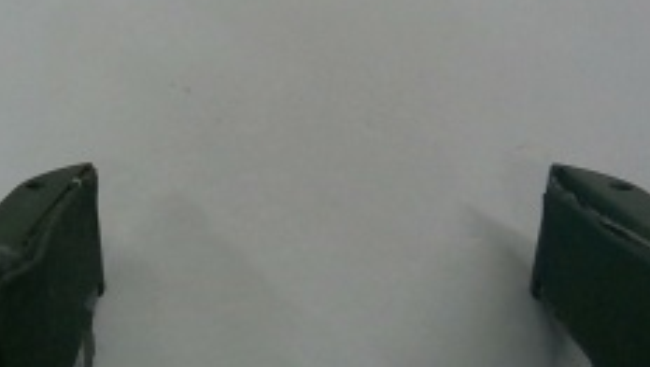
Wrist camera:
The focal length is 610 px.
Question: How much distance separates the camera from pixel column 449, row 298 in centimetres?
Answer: Roughly 10.5 cm

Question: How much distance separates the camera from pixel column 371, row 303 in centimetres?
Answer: Roughly 10.4 cm

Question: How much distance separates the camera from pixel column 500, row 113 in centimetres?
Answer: Roughly 12.5 cm

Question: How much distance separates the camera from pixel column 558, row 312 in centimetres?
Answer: Roughly 9.2 cm

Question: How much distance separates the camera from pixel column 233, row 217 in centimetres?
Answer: Roughly 10.9 cm

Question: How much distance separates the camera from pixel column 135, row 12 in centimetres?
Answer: Roughly 13.0 cm

